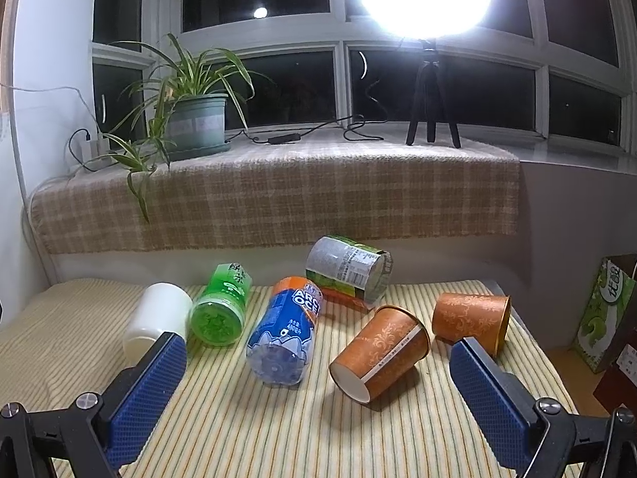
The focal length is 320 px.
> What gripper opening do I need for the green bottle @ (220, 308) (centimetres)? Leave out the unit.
6.0
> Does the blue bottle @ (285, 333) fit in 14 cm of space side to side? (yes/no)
yes
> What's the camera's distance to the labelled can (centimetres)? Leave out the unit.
40.8
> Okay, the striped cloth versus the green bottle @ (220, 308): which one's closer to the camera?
striped cloth
